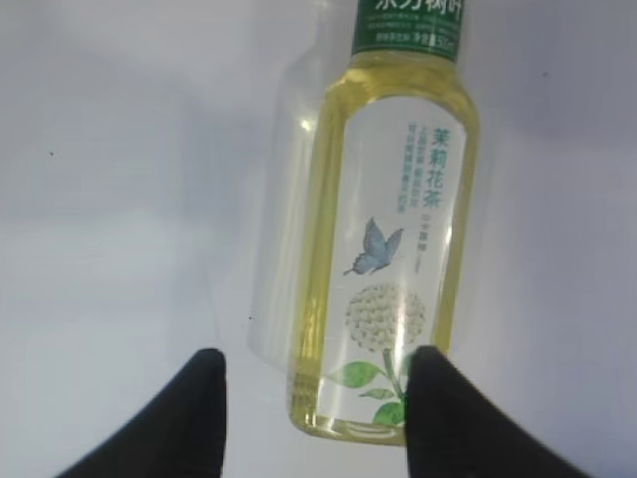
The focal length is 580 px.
### camera to pixel 173,115 distance pls
No need to be exact.
The distance between the lens and pixel 173,115 is 25 centimetres.

### How far off is pixel 399,22 from whoever took this picture? No need to be exact.
The camera's distance to pixel 399,22 comes out to 21 centimetres.

### In this photo, does pixel 583,55 lie less than 40 centimetres from the point the shot was taken from?
Yes.

### Give the depth of pixel 405,21 relative to the camera. No need to be exact.
From the viewpoint of this photo, pixel 405,21 is 21 centimetres away.

### How do pixel 587,415 and pixel 434,457 compare, which is closer to the camera?
Of the two, pixel 587,415 and pixel 434,457, the one nearest the camera is pixel 434,457.

### Please report the distance between the lens and pixel 170,314. No need to be exact.
From the lens, pixel 170,314 is about 26 centimetres away.

### Roughly how far is pixel 434,457 from pixel 173,115 in the actual scene? No need to be exact.
The distance from pixel 434,457 to pixel 173,115 is 20 centimetres.

